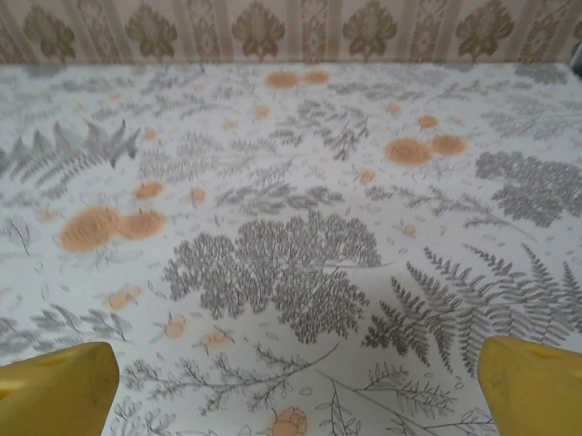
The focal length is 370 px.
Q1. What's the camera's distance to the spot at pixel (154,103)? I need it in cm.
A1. Depth: 40.8 centimetres.

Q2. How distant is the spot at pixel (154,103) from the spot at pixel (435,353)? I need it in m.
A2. Close to 0.371 metres.

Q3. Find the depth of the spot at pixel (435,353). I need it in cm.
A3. 21.8 centimetres, roughly.

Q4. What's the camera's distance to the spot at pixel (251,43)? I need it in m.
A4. I'd say 0.479 metres.

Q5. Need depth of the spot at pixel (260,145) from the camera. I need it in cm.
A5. Maybe 35.2 centimetres.

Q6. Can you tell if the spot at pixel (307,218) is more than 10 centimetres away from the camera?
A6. yes

